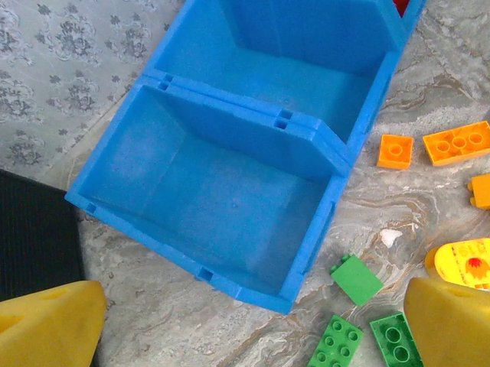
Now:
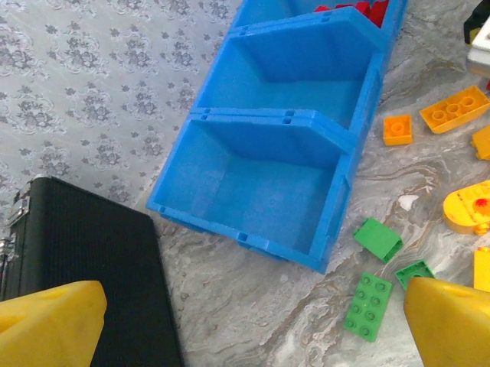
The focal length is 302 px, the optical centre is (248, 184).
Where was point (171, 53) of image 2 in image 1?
out of view
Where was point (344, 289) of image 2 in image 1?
[307, 325]
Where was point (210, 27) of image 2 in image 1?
out of view
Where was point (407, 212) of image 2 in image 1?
[388, 250]
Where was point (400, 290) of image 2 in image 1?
[369, 337]
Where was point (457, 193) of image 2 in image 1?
[451, 246]
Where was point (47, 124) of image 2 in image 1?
out of view
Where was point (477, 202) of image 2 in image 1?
[470, 262]
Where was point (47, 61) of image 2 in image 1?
out of view
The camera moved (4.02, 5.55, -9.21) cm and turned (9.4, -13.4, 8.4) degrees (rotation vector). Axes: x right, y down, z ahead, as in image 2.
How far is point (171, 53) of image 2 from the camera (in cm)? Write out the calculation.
Same point in image 1: out of view, so can't triangulate
Estimated depth ≈ 54.5 cm
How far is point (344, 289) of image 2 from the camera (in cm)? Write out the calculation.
Same point in image 1: (307, 325)
Lens distortion: small
With the camera's turn undone = (307, 325) rotated by (-9.4, 13.4, -8.4) degrees = (425, 390)
Shift in y = 390 - 289 = 101 px
Pixels from centre = 390 - 184 = 206 px
Depth = (focal length × move down - pixels from centre × move ahead) / shift = (302 × 5.55 - 206 × (-9.21)) / 101 = (1676.1 - (-1897.26)) / 101 = 3573.36 / 101 = 35.4 cm
